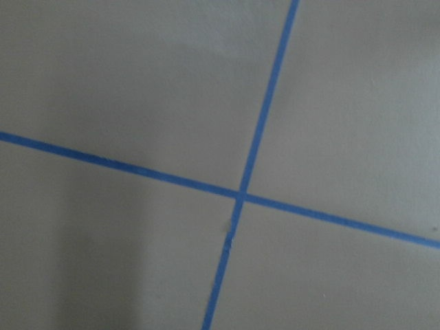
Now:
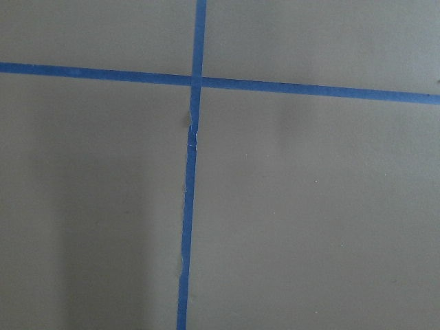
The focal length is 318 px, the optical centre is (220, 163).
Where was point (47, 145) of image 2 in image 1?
[103, 227]
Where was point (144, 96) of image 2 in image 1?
[195, 200]
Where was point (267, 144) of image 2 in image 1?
[289, 258]
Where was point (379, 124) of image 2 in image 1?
[381, 256]
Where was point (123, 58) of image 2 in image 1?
[184, 166]
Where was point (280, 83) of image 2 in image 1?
[308, 209]
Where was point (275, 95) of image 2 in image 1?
[302, 218]
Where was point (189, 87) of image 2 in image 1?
[234, 200]
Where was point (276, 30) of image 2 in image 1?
[312, 166]
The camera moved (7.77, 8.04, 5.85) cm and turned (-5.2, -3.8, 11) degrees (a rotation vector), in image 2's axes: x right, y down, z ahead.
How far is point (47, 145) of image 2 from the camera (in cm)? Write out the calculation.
Match in image 1: (103, 227)
Lens distortion: small
Without the rotation = (103, 227) rotated by (5.2, 3.8, -11) degrees = (139, 215)
Parallax in x = 139 - 47 = 92 px
Pixels from centre = 139 - 220 = -81 px
Depth = (focal length * move right - pixels from centre * move ahead) / parallax = (318 * 7.77 - (-81) * 5.85) / 92 = (2470.86 - (-473.85)) / 92 = 2944.71 / 92 = 32.0 cm
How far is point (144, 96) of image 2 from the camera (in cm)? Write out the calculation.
Match in image 1: (195, 200)
Lens distortion: small
Without the rotation = (195, 200) rotated by (5.2, 3.8, -11) degrees = (221, 173)
Parallax in x = 221 - 144 = 77 px
Pixels from centre = 221 - 220 = 1 px
Depth = (focal length * move right - pixels from centre * move ahead) / parallax = (318 * 7.77 - 1 * 5.85) / 77 = (2470.86 - 5.85) / 77 = 2465.01 / 77 = 32.0 cm
